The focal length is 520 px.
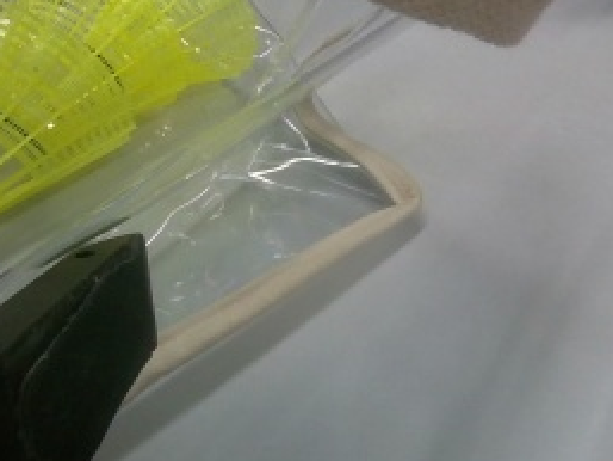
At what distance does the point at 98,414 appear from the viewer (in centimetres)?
7.6

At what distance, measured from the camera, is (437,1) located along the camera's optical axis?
64mm

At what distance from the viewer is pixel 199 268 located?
0.551 ft

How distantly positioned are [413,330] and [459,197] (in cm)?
6.8

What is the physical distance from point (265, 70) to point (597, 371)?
192 millimetres

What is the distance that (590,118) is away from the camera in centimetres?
24.8

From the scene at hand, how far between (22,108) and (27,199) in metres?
0.035

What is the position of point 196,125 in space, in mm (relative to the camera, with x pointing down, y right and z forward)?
(-45, -46, 221)

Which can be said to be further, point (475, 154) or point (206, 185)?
point (475, 154)

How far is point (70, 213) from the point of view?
0.592 ft

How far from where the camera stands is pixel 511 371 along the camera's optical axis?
0.487ft

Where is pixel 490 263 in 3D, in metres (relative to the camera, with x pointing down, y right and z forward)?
(0.012, 0.064, 0.177)

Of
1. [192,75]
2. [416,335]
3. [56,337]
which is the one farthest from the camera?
[192,75]

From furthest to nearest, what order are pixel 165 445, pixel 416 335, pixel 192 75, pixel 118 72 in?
pixel 192 75 → pixel 118 72 → pixel 416 335 → pixel 165 445

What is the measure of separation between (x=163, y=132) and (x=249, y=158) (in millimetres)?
40

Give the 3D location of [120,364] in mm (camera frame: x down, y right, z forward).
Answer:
(21, -29, 82)

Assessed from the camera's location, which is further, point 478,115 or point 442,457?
point 478,115

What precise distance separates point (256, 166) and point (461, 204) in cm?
8.1

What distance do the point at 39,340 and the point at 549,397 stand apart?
0.133 m

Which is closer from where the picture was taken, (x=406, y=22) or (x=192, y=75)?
(x=192, y=75)

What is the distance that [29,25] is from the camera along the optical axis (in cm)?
16.4

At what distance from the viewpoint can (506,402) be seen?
142mm

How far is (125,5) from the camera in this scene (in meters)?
0.180
